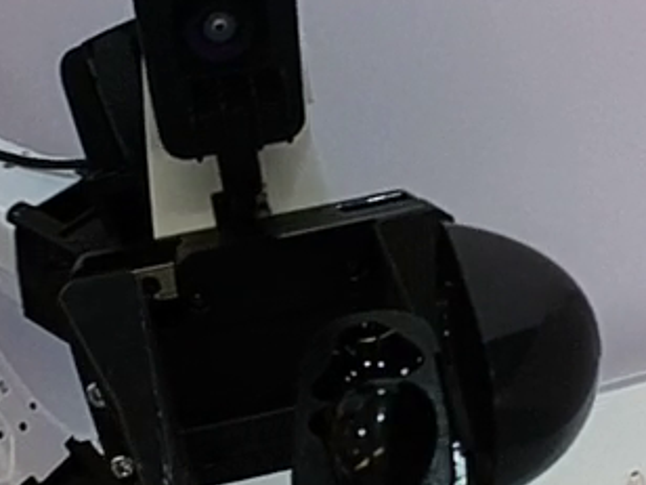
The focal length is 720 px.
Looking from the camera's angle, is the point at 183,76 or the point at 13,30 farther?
the point at 13,30

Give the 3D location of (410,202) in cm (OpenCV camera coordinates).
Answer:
(2.4, -1.1, 19.4)

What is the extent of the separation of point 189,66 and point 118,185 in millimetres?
127

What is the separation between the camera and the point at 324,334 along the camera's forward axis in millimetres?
108

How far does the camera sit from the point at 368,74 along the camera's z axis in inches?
23.29

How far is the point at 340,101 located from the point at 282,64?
0.449m

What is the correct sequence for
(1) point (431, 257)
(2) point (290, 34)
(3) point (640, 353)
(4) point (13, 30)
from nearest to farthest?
(2) point (290, 34) < (1) point (431, 257) < (4) point (13, 30) < (3) point (640, 353)

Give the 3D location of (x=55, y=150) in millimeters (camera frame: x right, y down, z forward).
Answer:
(-238, -78, 602)

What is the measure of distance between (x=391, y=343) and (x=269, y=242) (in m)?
0.078

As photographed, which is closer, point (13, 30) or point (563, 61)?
point (13, 30)

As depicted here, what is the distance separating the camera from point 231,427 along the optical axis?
186 mm

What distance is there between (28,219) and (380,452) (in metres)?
0.259

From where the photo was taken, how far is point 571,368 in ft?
0.426

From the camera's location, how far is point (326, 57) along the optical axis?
1.912ft

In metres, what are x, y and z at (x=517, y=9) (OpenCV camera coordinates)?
(0.165, -0.198, 0.574)

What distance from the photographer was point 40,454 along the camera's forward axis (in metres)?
0.462

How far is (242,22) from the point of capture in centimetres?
15.0

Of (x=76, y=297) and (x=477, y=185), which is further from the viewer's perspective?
(x=477, y=185)

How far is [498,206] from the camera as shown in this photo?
650 mm

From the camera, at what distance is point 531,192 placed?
0.648 m

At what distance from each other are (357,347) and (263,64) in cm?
7.8

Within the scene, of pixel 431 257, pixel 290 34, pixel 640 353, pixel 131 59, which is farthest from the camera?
pixel 640 353
